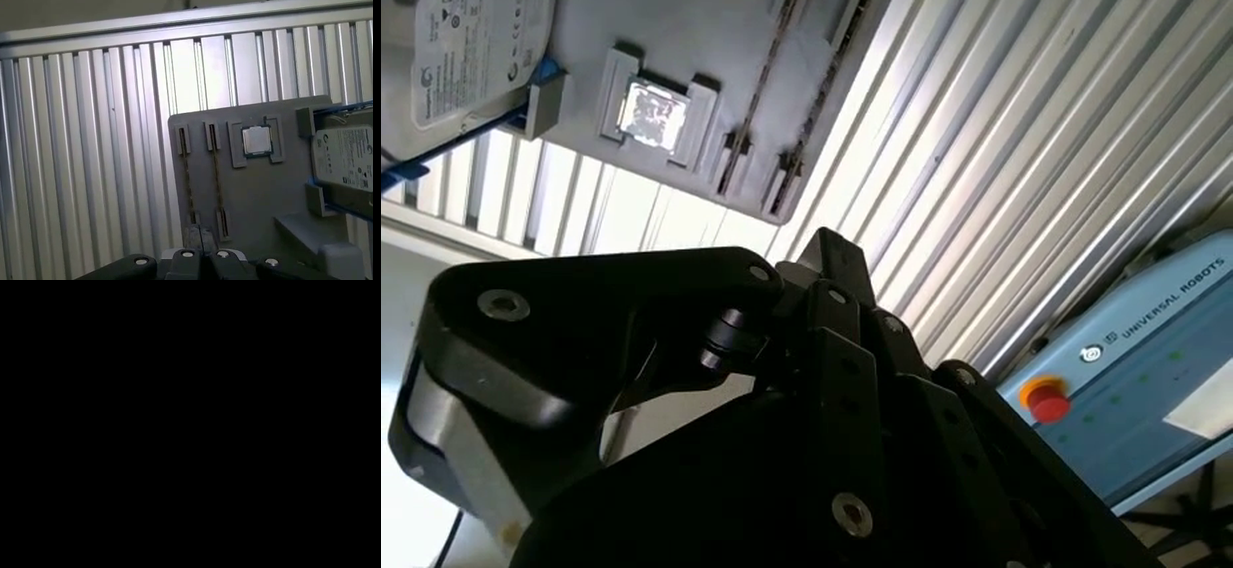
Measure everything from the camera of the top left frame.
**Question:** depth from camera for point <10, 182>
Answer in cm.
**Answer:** Approximately 36.1 cm.

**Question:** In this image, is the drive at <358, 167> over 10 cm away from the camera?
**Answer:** Yes.

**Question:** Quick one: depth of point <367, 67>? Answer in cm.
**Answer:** About 36.6 cm.

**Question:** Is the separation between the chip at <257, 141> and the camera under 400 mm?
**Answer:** Yes.

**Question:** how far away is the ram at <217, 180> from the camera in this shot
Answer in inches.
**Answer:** 14.0 in, roughly.

